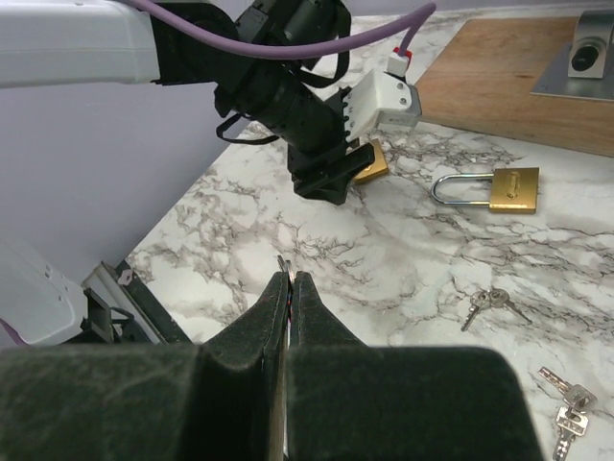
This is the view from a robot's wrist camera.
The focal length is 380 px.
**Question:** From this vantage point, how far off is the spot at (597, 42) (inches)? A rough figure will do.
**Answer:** 16 in

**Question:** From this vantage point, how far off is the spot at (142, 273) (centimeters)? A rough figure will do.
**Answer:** 65 cm

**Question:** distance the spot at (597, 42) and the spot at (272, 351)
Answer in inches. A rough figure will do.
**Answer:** 20 in

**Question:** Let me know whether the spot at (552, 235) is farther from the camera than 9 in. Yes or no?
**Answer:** Yes

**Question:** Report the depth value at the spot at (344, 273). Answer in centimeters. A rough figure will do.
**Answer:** 46 cm

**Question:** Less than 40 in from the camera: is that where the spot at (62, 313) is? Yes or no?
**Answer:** Yes

